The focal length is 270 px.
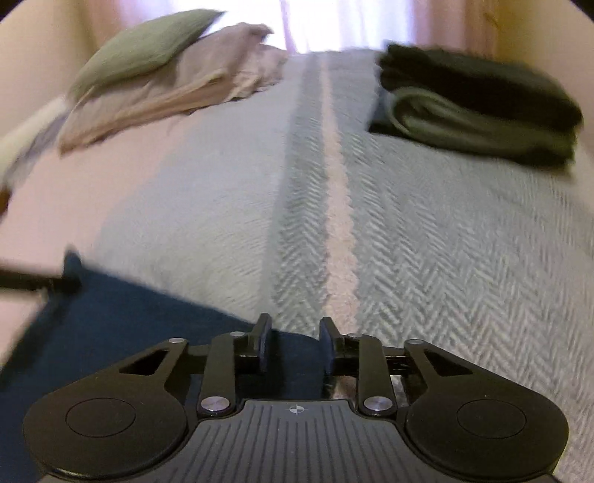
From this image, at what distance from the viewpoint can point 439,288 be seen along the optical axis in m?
0.179

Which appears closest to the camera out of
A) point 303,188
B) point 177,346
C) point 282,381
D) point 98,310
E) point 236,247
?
point 177,346

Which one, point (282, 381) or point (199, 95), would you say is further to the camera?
point (199, 95)

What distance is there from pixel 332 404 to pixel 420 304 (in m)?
0.140

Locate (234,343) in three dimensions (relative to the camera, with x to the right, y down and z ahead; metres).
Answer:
(-0.020, 0.031, 0.092)

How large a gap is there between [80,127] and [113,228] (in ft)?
2.162

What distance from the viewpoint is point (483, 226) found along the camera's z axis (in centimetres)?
21.1

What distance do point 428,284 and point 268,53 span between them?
2.820 feet

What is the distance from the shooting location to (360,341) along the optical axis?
9.3cm

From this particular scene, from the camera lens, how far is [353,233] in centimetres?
23.0

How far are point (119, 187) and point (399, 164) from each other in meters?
0.406

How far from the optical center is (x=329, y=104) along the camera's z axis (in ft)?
1.503

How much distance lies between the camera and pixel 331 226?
0.239m

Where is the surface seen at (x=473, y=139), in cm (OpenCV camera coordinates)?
(22.2, -14.2, 26.7)

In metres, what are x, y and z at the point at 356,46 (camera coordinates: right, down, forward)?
(0.360, -1.190, 1.228)

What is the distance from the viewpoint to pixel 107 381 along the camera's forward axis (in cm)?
5.6

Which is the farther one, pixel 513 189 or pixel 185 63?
pixel 185 63

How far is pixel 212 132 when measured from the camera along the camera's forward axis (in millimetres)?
443

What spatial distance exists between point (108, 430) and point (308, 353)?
0.108 meters

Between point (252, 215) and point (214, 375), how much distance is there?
210 mm

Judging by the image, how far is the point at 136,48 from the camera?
484 millimetres

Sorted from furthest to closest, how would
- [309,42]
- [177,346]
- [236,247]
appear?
[309,42], [236,247], [177,346]

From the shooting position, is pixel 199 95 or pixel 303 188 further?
pixel 199 95
